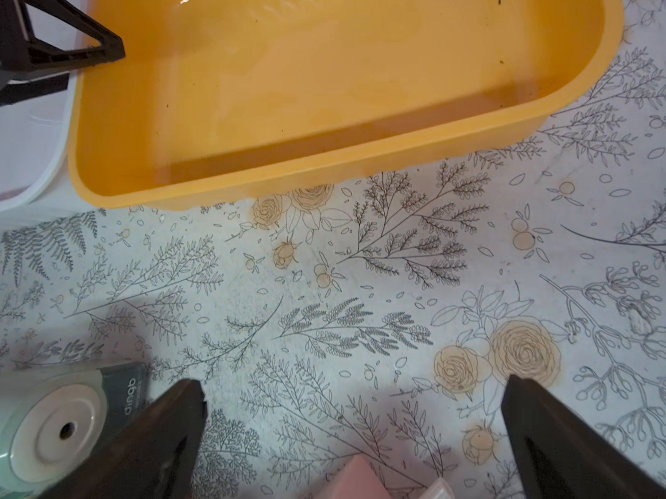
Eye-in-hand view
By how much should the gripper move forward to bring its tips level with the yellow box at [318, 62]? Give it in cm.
about 24 centimeters

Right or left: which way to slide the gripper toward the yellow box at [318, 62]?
left

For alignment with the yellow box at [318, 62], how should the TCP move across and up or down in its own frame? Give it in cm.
3 centimeters to the left; 8 centimeters up

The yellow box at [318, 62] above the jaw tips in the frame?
yes

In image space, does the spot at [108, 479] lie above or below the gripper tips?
below

